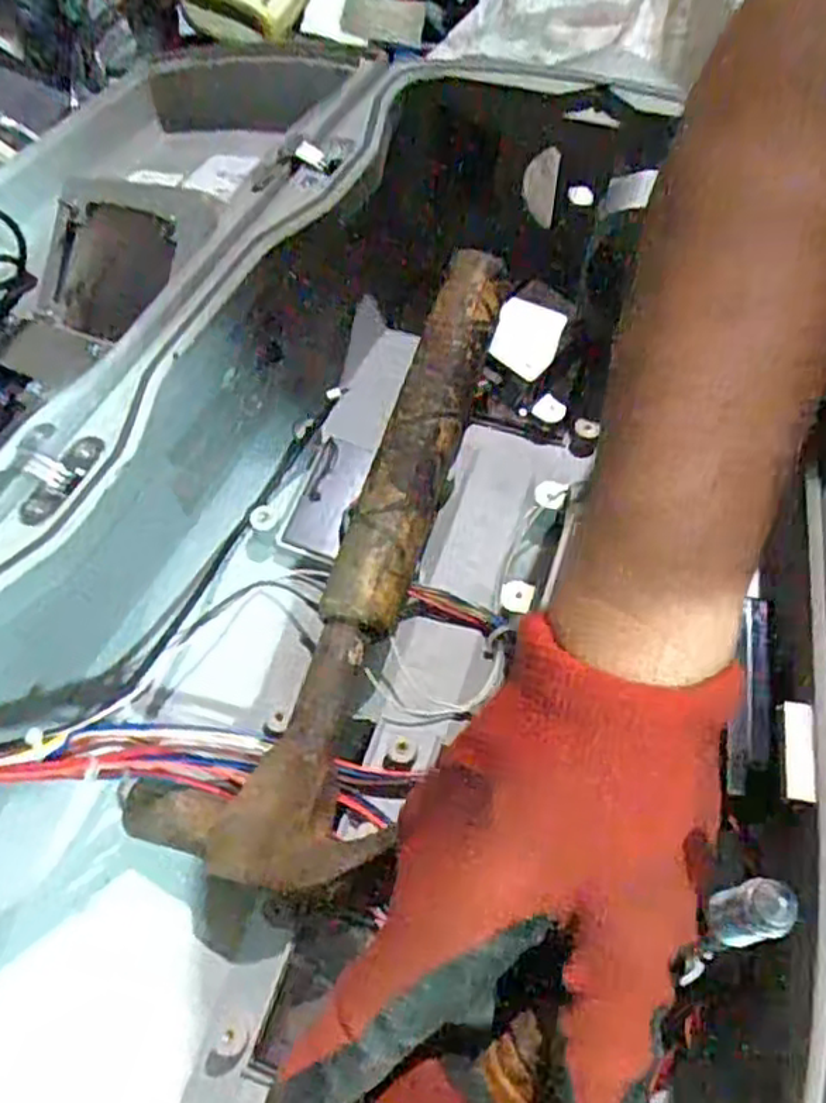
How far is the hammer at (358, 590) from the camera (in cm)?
38.1
